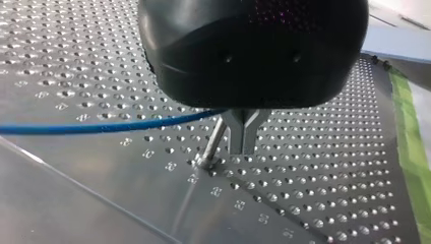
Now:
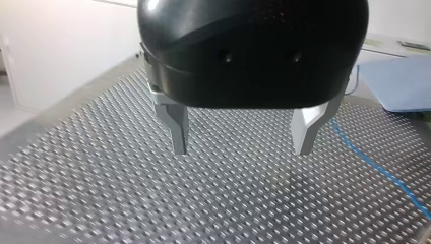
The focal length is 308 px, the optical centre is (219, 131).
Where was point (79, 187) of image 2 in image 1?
out of view
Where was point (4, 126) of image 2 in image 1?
out of view
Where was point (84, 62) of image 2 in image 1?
out of view
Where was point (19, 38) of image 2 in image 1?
out of view
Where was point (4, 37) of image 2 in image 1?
out of view
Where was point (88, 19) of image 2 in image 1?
out of view
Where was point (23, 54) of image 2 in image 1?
out of view
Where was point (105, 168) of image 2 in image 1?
out of view
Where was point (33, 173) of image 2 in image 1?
out of view
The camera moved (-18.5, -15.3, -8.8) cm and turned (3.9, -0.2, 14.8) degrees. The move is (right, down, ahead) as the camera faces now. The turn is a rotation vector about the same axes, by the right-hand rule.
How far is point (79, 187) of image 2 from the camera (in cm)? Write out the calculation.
Same point in image 1: out of view, so can't triangulate
Depth ≈ 44.2 cm
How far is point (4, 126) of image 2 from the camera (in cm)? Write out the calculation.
Same point in image 1: out of view, so can't triangulate
Depth ≈ 177.4 cm
